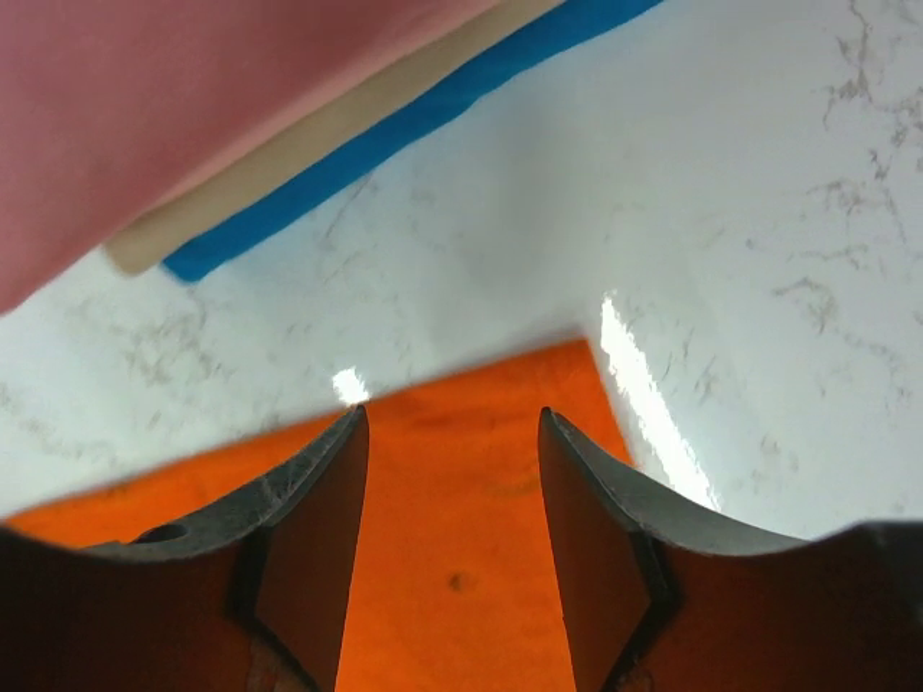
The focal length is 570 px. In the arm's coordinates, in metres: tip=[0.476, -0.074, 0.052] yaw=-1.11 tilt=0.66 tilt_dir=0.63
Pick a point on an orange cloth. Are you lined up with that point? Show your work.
Orange cloth: pixel (453, 604)
Spot straight below the gripper: (469, 382)
Gap right in the picture ≈ -0.007 m
Gap up in the picture ≈ -0.088 m
Picture right, in the arm's axes = (cos(yaw), sin(yaw)) = (cos(-1.11), sin(-1.11)) = (0.445, -0.896)
Picture up, in the arm's axes = (-sin(yaw), cos(yaw)) = (0.896, 0.445)
Move = gap right * picture right + gap up * picture up = -0.007 * (0.445, -0.896) + (-0.088) * (0.896, 0.445) = (-0.082, -0.033) m
Goal = tip + move = (0.476, -0.074) + (-0.082, -0.033) = (0.394, -0.107) m
Distance to move = sqrt((-0.082)^2 + (-0.033)^2) = 0.088 m
Lined up (within 0.02 m)? 0.088 >= 0.02, so no
